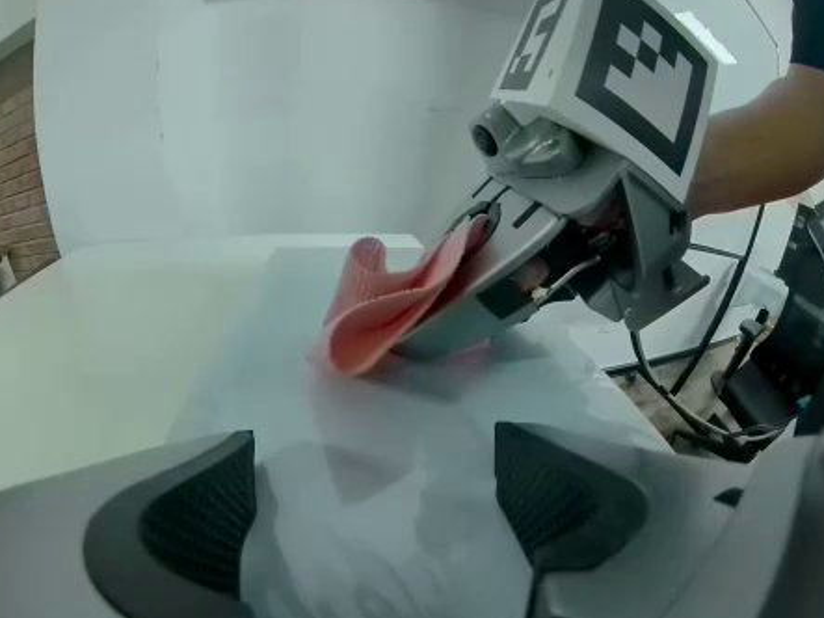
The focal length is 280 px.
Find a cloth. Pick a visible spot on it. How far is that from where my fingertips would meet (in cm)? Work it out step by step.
Where the fingertips would meet: at (395, 428), depth ≈ 11.0 cm
Cloth: at (393, 313), depth ≈ 12.1 cm
Forward = object depth − fingertip depth = 12.1 − 11.0 = 1.1 cm
Right of the fingertips ≈ 0.0 cm
Down from the fingertips ≈ -4.7 cm
Distance = √(forward² + right² + down²) = √(1.1² + 0.0² + (-4.7)²) = 4.8 cm
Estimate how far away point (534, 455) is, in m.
0.069
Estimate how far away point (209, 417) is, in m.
0.106
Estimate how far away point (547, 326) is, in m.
0.202
